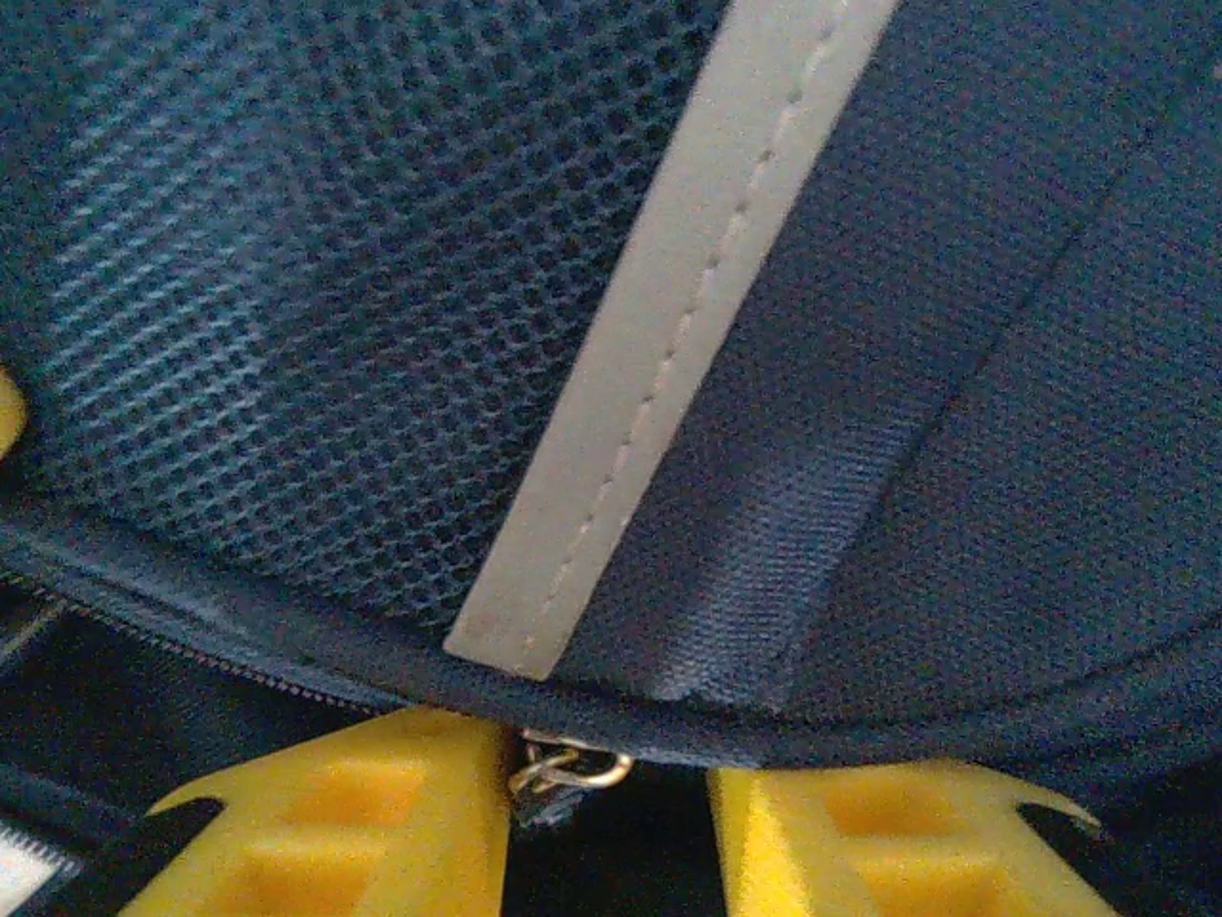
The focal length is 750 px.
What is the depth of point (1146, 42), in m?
0.062
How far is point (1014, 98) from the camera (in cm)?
6.2
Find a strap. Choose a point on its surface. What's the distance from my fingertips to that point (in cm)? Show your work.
Where the fingertips would meet: pixel (618, 727), depth ≈ 9.4 cm
Strap: pixel (787, 58), depth ≈ 6.0 cm
Forward = object depth − fingertip depth = 6.0 − 9.4 = -3.4 cm
Right of the fingertips ≈ 1.3 cm
Down from the fingertips ≈ -6.6 cm
Straight-line distance = √(forward² + right² + down²) = √((-3.4)² + 1.3² + (-6.6)²) = 7.5 cm
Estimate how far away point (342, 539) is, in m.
0.074
